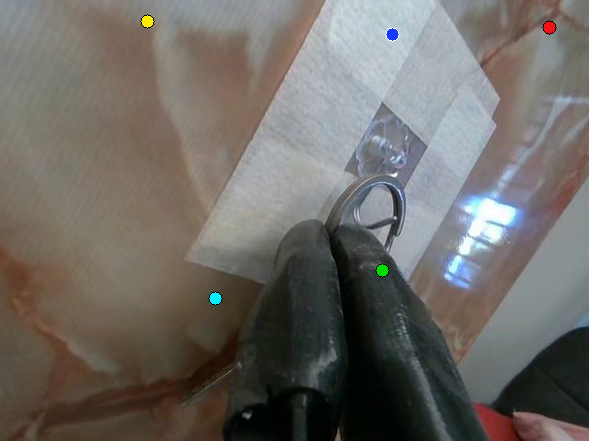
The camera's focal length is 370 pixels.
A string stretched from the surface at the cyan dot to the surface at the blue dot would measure ten centimetres.
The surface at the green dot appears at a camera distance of seven centimetres.
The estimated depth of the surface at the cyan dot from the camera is eleven centimetres.
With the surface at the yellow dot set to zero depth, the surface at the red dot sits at eight centimetres.
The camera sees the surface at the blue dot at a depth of eleven centimetres.
